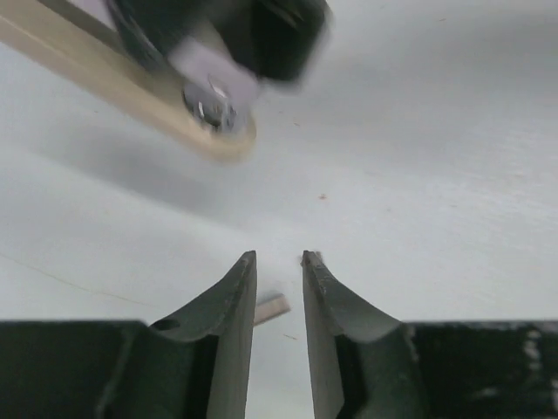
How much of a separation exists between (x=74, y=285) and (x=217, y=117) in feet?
0.923

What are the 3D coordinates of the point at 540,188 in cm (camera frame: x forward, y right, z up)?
(21.9, 16.9, 1.5)

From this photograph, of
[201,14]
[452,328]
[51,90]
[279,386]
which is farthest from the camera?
[51,90]

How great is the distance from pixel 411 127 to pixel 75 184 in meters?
0.301

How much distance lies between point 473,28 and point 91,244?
0.357 meters

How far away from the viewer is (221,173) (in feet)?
0.920

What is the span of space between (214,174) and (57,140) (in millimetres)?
174

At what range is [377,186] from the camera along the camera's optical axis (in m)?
0.247

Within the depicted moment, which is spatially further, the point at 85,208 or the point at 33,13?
the point at 85,208

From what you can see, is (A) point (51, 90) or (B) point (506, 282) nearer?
(B) point (506, 282)

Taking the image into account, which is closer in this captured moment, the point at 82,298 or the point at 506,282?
the point at 506,282

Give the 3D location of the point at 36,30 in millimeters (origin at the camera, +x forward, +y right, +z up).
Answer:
(102, -74, 55)

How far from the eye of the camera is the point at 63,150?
1.071 feet

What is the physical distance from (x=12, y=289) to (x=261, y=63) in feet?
1.231

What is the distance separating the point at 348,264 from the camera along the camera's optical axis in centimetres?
25.0

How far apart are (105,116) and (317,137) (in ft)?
0.659

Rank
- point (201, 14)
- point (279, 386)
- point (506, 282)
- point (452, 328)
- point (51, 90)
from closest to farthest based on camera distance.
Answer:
1. point (452, 328)
2. point (201, 14)
3. point (506, 282)
4. point (279, 386)
5. point (51, 90)

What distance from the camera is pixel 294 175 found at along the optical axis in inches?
10.40

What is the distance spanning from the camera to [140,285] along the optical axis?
297mm

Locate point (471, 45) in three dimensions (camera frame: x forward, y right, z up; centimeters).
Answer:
(23.5, 13.2, 11.6)

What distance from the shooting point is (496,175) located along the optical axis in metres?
0.227

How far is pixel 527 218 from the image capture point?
0.220 metres

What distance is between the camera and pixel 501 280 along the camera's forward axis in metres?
0.222
